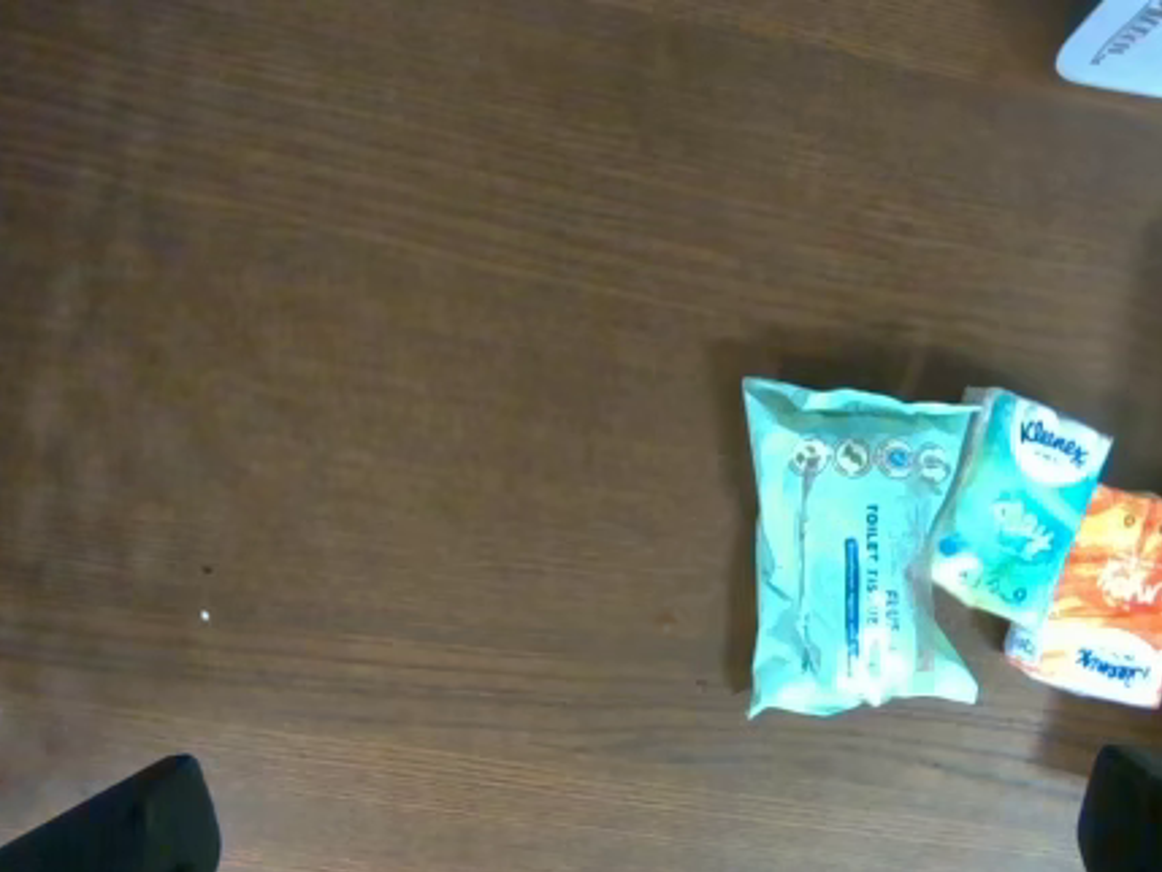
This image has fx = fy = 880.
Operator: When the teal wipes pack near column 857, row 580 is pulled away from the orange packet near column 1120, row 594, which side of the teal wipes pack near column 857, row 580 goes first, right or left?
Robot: left
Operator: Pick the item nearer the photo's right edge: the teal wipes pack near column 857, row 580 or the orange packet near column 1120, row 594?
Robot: the orange packet
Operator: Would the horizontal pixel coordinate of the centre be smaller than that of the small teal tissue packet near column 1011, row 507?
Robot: yes
